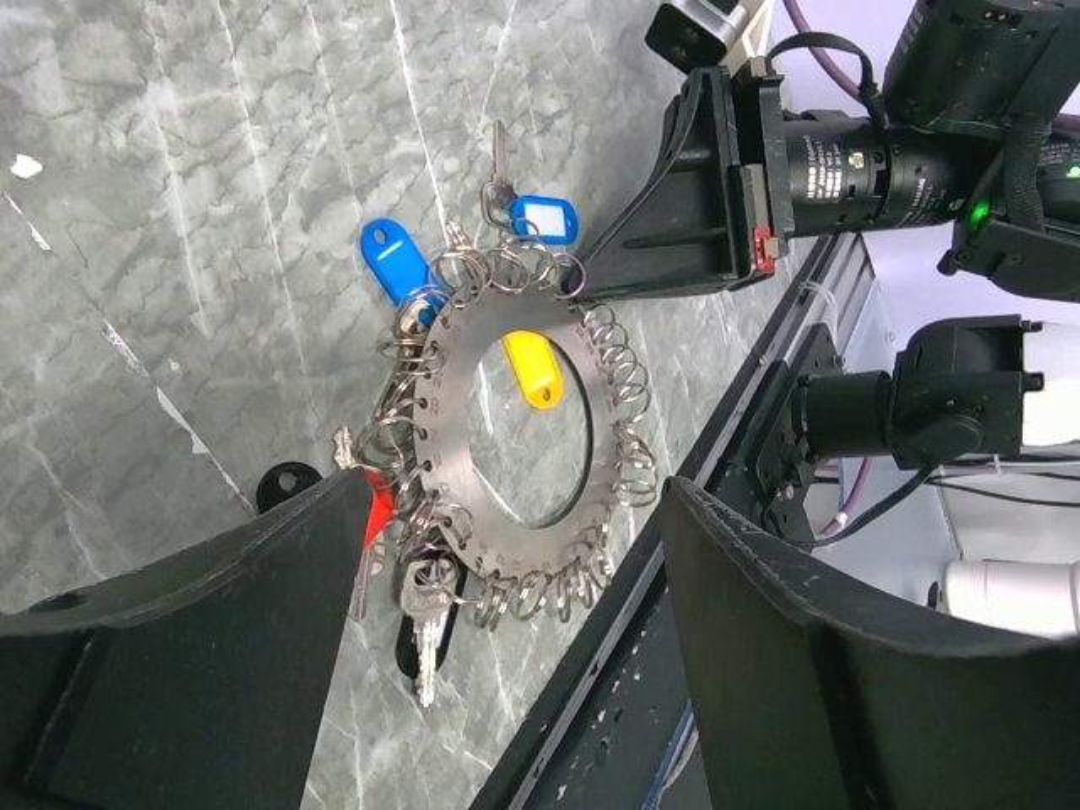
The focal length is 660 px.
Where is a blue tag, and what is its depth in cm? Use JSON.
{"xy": [400, 264], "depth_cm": 25.1}
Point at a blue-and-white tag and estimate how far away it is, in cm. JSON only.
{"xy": [544, 218], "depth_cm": 31.2}
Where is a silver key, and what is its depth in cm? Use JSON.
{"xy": [424, 616], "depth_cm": 24.6}
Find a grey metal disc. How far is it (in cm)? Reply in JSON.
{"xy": [442, 458], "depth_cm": 25.9}
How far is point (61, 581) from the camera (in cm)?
16.7
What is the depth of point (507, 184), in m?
0.304
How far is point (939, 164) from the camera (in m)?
0.306
